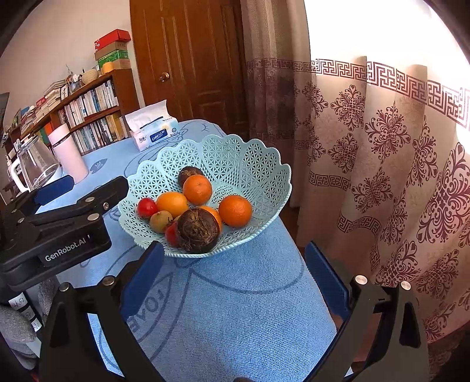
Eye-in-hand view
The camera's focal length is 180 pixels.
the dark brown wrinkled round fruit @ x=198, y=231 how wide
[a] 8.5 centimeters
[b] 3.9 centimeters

b

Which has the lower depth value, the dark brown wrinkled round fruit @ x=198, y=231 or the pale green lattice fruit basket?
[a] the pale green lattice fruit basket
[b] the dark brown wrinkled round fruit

b

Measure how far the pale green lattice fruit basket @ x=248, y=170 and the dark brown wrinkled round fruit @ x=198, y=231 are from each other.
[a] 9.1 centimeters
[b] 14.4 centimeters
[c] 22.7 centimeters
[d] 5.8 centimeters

b

